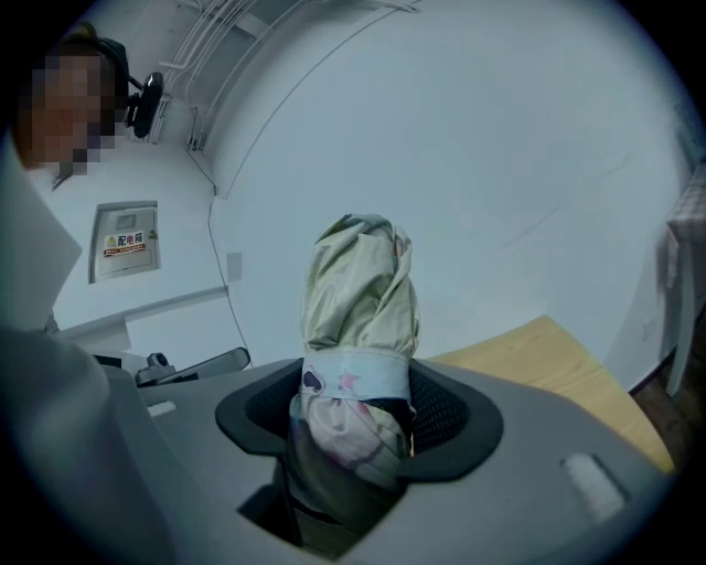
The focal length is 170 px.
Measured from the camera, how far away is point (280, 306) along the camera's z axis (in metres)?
0.835

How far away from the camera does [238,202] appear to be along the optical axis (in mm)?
877

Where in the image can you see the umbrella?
(360, 298)

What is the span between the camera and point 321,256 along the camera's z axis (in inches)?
3.83

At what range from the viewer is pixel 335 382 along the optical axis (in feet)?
0.229

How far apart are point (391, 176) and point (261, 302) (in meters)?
0.947

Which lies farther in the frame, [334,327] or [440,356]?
[440,356]

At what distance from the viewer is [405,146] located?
1.336ft

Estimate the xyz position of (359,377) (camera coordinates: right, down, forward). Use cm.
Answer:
(0.2, 4.6, 7.1)

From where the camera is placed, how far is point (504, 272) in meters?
0.353

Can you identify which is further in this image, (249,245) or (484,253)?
(249,245)

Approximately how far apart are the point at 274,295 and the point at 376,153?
0.805 metres

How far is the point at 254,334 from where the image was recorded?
3.477ft

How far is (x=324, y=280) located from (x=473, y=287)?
466 mm

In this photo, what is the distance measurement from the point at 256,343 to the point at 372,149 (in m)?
1.307

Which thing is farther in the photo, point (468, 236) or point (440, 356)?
point (440, 356)

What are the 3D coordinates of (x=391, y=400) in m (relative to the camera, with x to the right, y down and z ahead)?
(0.018, 0.060, 0.070)

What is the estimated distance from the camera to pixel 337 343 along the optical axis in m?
0.079
